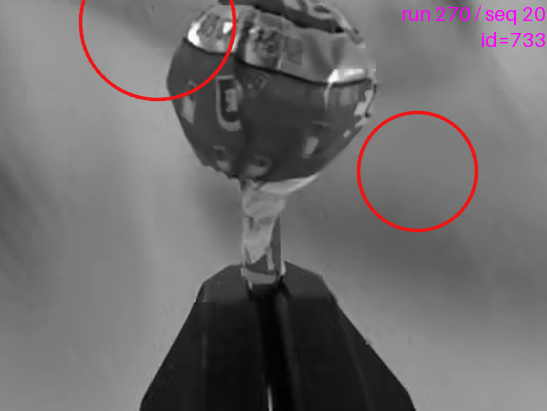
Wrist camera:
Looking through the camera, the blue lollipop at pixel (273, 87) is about 79mm away.
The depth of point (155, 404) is 62mm.
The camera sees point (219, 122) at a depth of 80mm.
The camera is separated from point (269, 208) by 84mm.
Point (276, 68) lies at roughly 80mm from the camera.
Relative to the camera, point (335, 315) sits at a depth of 76mm.
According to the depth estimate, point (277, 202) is 85mm from the camera.
